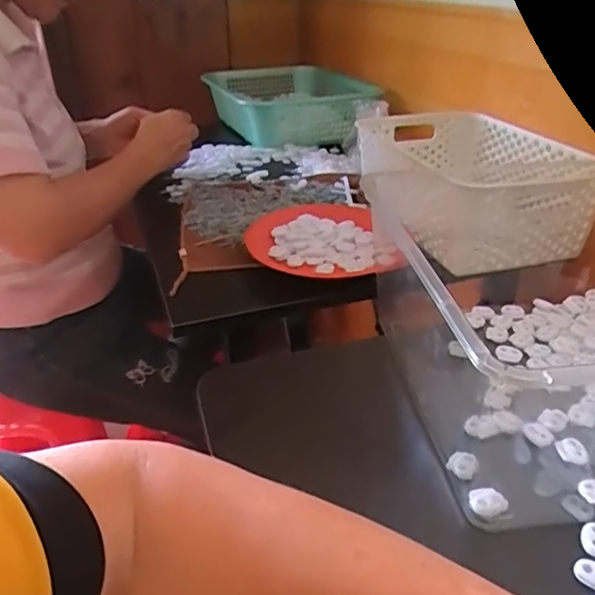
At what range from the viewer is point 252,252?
64.4 centimetres

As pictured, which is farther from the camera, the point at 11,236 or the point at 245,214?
the point at 245,214

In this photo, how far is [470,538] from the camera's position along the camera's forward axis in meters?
0.361

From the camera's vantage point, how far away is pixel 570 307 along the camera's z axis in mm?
553

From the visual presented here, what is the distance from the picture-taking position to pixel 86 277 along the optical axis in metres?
0.838

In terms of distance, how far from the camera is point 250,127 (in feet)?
3.511

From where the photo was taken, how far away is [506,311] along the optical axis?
0.555m

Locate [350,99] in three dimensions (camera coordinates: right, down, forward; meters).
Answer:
(0.102, -0.380, 1.054)

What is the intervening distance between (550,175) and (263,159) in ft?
1.962

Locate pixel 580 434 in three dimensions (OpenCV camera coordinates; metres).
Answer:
(0.211, 0.102, 0.410)

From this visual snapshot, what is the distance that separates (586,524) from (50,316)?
76.5 cm

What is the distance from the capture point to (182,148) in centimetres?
88.8

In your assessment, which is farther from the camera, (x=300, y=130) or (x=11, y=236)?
(x=300, y=130)

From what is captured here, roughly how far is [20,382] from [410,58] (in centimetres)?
99.4

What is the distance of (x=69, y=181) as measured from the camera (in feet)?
2.162

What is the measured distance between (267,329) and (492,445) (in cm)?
29.8

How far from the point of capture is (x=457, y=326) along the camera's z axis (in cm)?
29.0

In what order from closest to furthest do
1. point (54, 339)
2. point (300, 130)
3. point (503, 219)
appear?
point (503, 219) < point (54, 339) < point (300, 130)

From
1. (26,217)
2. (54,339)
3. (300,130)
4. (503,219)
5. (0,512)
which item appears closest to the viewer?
(0,512)

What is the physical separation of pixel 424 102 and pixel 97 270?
81.9 cm

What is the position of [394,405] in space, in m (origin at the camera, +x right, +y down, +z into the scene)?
(0.079, 0.089, 0.452)

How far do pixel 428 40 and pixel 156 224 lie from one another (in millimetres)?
719
